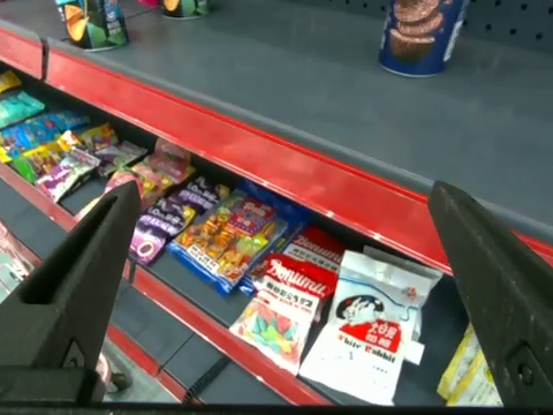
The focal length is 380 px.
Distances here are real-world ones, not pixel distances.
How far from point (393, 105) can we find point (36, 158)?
0.90 m

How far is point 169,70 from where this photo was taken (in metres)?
0.38

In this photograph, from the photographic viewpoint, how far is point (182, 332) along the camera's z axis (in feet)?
3.37

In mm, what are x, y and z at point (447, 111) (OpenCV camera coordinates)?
(145, -81, 331)

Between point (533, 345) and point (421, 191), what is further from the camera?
point (421, 191)

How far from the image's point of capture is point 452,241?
0.12 metres

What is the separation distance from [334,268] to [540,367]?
629 mm

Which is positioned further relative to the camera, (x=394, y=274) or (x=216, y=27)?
(x=394, y=274)

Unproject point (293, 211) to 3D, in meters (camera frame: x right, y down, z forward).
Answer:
(0.035, 0.009, 0.777)

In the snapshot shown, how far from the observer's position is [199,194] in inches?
32.80

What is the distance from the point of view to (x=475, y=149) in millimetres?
288

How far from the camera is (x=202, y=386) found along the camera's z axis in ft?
3.08

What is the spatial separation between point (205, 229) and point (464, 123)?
52.4 centimetres

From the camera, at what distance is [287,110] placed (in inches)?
12.70

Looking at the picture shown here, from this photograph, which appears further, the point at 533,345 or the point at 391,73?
the point at 391,73

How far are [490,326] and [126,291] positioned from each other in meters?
1.14

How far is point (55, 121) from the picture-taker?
40.65 inches
